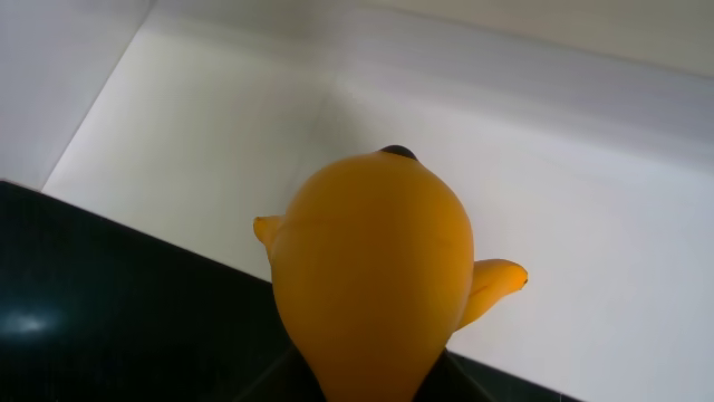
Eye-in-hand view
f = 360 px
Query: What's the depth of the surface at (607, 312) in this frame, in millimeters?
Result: About 177 mm from the camera.
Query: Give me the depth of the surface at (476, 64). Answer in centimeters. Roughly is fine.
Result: Maybe 23 cm.
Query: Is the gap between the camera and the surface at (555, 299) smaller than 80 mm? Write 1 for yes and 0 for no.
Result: 0
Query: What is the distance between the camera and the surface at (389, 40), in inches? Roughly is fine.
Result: Looks like 9 in.
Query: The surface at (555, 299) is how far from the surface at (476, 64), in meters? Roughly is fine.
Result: ~0.14 m
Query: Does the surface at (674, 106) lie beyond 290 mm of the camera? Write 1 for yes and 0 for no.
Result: 0
